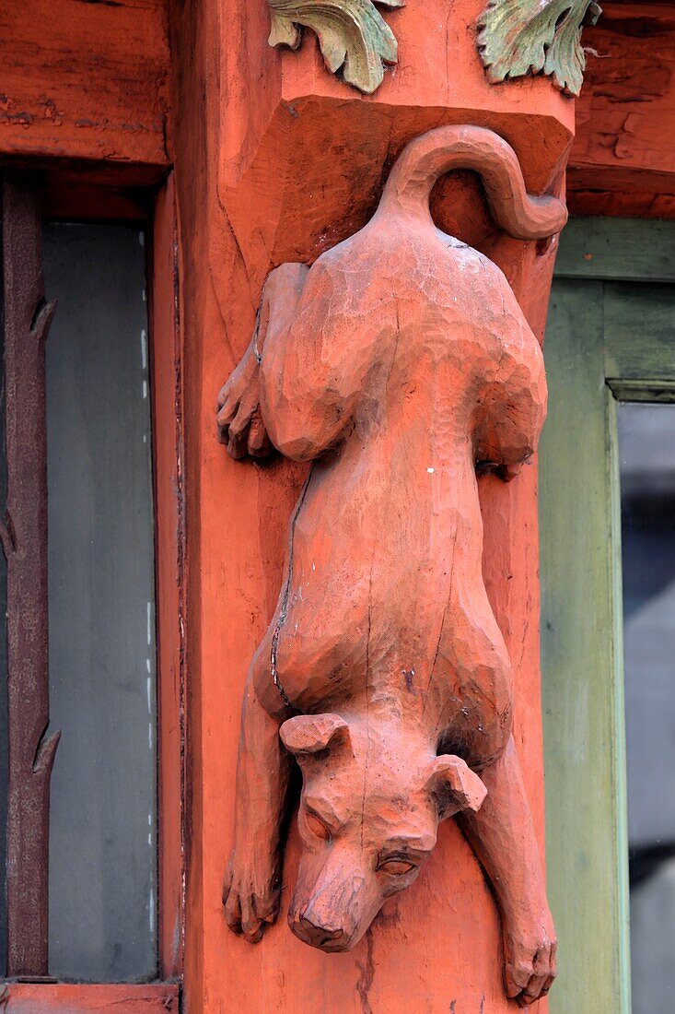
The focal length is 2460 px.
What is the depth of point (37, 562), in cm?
207.5
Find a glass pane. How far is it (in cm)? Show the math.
Location: (100, 606)
Edge pixels: (96, 225), (110, 981)
Size in the image = √((110 - 96)² + (981 - 225)²) = 756 px
Physical size ≈ 65.8 cm
Depth = focal length · physical size / size in the image = 2460 · 65.8 / 756 = 214.1 cm
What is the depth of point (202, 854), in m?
1.922
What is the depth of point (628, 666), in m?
2.255
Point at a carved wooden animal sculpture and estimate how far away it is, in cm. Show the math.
Location: (389, 565)
Edge pixels: (345, 949), (419, 139)
Size in the image = √((419 - 345)² + (949 - 139)²) = 813 px
Physical size ≈ 61.2 cm
Depth = focal length · physical size / size in the image = 2460 · 61.2 / 813 = 185.2 cm
